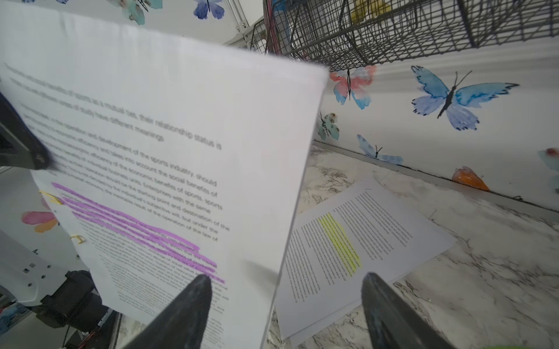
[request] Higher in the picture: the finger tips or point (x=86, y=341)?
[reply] the finger tips
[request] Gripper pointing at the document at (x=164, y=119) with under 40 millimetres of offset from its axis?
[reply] no
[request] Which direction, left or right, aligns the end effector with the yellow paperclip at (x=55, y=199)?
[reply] left
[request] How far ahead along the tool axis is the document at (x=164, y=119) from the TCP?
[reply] about 20 millimetres
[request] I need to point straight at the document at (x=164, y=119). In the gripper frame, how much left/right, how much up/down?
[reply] left: 50 millimetres and up: 70 millimetres
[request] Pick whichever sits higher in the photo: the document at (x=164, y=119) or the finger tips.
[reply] the document at (x=164, y=119)
